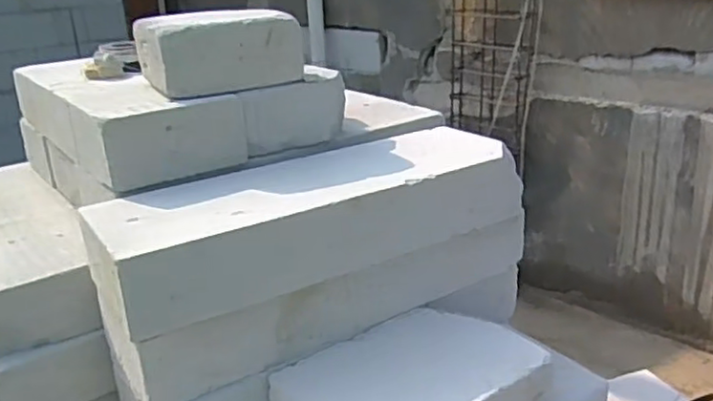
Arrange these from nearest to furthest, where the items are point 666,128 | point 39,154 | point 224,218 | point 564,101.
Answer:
point 224,218 < point 39,154 < point 666,128 < point 564,101

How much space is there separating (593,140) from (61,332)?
2.33 meters

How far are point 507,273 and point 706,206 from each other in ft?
5.78

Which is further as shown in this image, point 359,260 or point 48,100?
point 48,100

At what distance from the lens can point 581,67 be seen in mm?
2690

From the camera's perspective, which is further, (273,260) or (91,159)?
(91,159)

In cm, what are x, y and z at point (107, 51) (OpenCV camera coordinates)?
(-42.4, -25.5, 112.9)

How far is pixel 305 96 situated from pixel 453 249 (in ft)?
1.05

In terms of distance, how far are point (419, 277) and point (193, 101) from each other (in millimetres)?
399

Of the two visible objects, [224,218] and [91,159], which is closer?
[224,218]

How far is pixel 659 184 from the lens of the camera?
2580 mm

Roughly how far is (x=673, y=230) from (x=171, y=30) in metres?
2.28

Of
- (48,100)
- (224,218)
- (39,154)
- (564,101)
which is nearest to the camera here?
(224,218)

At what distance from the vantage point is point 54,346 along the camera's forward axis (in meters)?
0.93

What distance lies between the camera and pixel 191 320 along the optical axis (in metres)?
0.76

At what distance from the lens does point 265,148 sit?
3.250 feet

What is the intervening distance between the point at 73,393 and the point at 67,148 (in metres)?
0.38

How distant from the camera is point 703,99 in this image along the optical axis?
7.791ft

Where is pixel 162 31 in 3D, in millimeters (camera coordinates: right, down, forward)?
(-264, -229, 899)

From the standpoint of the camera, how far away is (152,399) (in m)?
0.76

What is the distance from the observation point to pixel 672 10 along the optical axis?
2.38 m

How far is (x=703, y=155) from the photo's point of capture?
95.37 inches

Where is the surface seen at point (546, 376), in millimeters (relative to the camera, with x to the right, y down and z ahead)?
(238, 222, 834)
